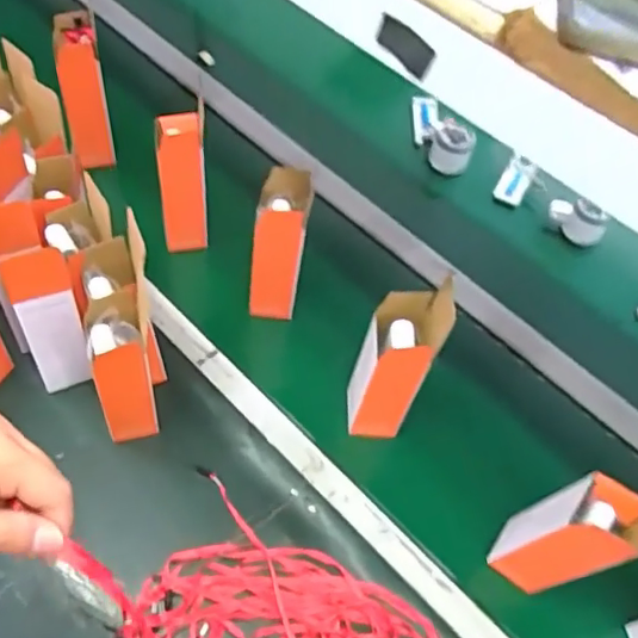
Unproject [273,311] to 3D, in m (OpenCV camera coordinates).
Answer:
(-0.065, -0.006, 0.902)

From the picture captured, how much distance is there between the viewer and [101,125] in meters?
0.993

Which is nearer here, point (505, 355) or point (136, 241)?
point (136, 241)

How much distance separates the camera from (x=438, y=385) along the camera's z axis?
2.912ft

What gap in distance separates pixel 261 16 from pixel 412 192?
3.876 feet

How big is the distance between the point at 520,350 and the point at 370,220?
0.996 ft

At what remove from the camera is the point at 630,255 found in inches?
39.90

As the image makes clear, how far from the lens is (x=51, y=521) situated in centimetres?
34.9

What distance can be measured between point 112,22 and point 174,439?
3.042ft

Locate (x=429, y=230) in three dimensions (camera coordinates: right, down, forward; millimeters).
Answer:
(179, -140, 1166)

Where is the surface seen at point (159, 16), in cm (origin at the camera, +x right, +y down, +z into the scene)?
(-40.7, -74.2, 171.7)

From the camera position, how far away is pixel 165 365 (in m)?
0.854

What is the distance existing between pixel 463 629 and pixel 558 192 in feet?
2.124

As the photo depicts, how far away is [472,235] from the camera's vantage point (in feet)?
3.737

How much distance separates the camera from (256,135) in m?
1.102

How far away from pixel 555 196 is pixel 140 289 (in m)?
0.675

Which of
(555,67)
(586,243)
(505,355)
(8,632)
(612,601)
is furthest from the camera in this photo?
(586,243)

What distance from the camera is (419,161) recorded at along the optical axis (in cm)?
115.9

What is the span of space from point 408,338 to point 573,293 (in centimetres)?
48.6

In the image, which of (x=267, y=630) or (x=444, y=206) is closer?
(x=267, y=630)

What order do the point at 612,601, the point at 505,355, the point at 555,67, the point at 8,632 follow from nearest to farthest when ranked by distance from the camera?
1. the point at 555,67
2. the point at 8,632
3. the point at 612,601
4. the point at 505,355

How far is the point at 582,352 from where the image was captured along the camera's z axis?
3.581ft

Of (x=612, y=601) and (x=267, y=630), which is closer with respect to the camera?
(x=267, y=630)
